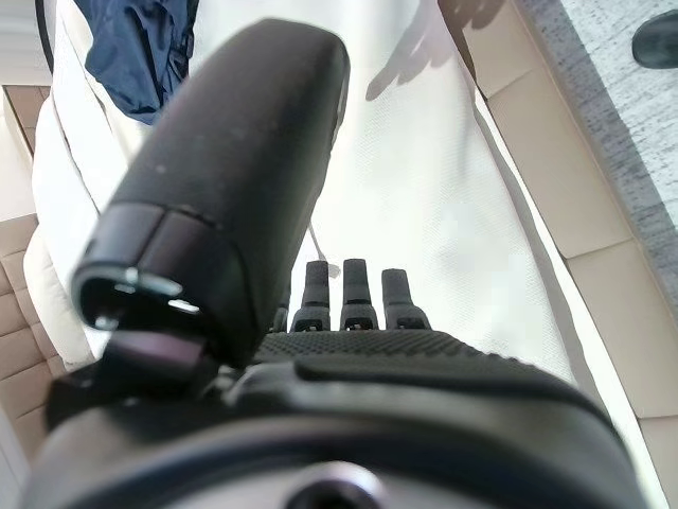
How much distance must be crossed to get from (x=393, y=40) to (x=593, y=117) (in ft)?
1.471

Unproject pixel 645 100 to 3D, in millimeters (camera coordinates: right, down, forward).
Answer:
(528, -239, 500)

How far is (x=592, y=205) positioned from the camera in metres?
0.388

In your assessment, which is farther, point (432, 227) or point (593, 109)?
point (593, 109)

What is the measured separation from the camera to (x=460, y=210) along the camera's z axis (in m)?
0.338

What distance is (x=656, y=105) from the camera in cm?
49.4

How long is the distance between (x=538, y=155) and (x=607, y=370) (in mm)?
290

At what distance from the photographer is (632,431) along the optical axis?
1.362 ft

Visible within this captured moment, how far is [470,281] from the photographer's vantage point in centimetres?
32.9

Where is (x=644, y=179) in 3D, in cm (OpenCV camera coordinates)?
(55.4, -11.9, 53.0)

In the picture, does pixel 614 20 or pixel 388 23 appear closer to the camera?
pixel 388 23

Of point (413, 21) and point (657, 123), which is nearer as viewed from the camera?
point (413, 21)

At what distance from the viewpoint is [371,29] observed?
0.335 meters

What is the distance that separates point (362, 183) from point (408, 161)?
5.2 cm

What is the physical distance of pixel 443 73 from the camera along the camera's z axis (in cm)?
35.0

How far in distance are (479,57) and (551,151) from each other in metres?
0.145

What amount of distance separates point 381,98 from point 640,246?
356 millimetres

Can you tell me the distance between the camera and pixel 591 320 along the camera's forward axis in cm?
40.3

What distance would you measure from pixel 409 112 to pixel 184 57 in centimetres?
29.8

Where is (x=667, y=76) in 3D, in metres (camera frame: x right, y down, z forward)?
(0.542, -0.266, 0.476)

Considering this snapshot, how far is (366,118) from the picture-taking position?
33.5 cm
